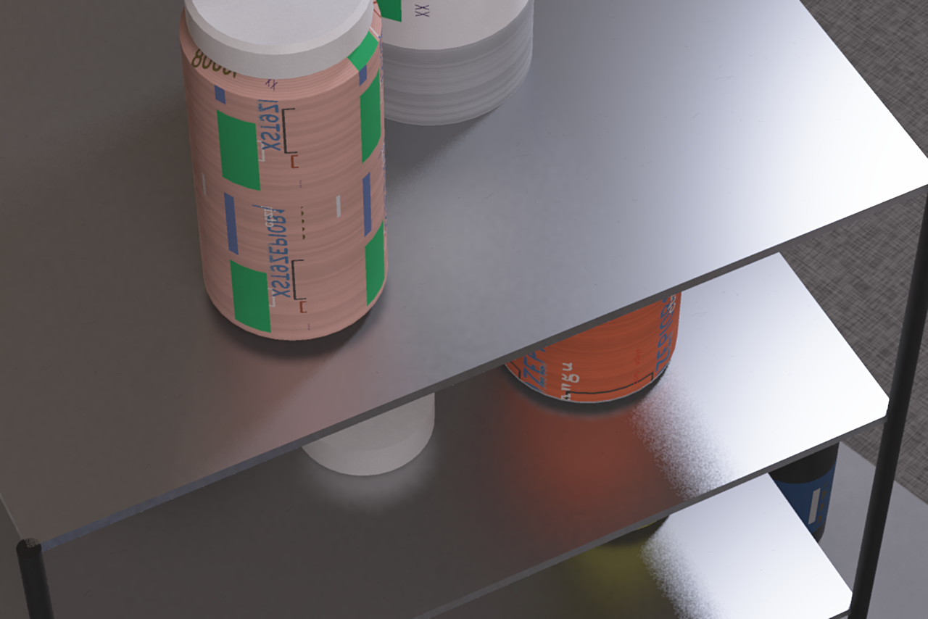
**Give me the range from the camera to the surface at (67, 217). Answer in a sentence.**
It's 108.1 centimetres away.

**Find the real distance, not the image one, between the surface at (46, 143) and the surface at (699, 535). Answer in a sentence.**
My estimate is 38.0 centimetres.

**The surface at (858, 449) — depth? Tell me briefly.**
229.1 centimetres.

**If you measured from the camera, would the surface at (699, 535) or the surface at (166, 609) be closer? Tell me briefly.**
The surface at (166, 609).

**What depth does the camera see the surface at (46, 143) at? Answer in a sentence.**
That's 110.3 centimetres.

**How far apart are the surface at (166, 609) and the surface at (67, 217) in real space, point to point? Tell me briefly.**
16.1 centimetres

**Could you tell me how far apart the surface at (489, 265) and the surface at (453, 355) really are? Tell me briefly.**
Around 4.2 centimetres.

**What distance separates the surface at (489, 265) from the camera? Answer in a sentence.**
I'd estimate 106.8 centimetres.

